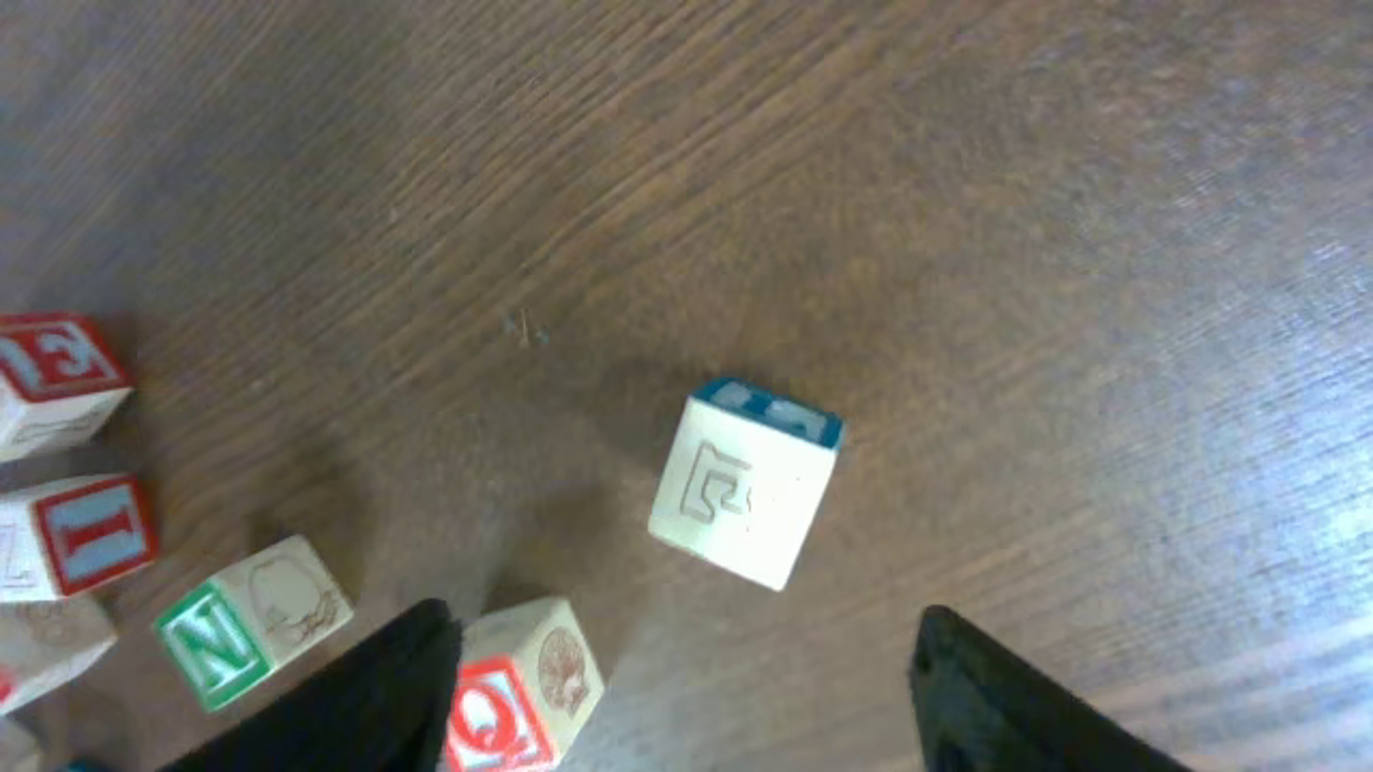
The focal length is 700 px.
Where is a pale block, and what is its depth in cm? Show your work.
Position in the image: (756, 447)
Edges: (670, 455), (818, 507)
Size in the image = sqrt((818 - 670)^2 + (507 - 455)^2) = 157 px
Physical size: about 3.1 cm
Depth = focal length * physical size / size in the image = 700 * 3.1 / 157 = 13.8 cm
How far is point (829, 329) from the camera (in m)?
0.16
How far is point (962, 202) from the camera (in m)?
0.15
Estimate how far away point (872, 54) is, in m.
0.15
